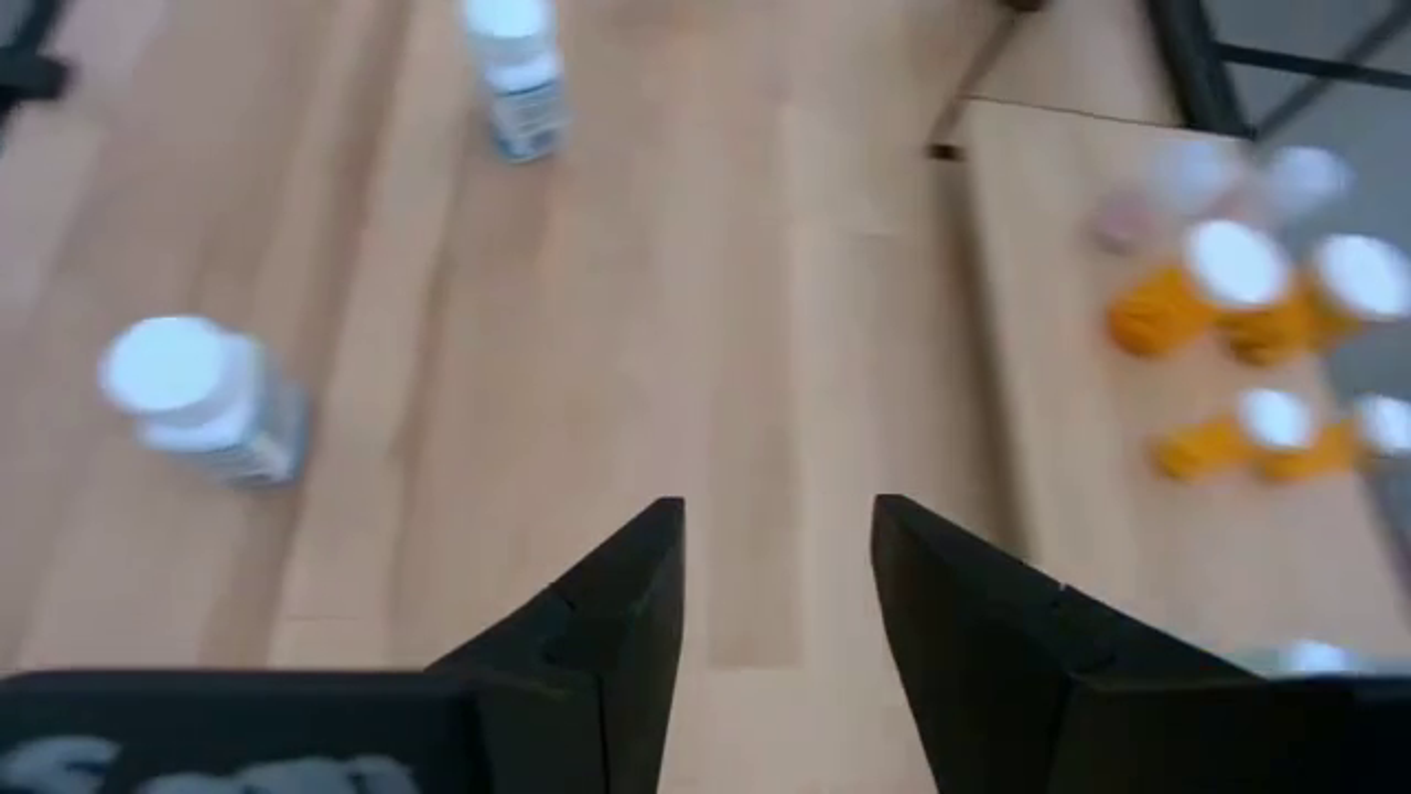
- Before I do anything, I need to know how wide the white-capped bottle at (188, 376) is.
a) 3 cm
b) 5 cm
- b
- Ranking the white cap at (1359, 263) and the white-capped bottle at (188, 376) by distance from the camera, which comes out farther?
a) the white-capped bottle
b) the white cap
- b
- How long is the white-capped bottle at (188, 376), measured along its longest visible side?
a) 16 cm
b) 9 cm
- b
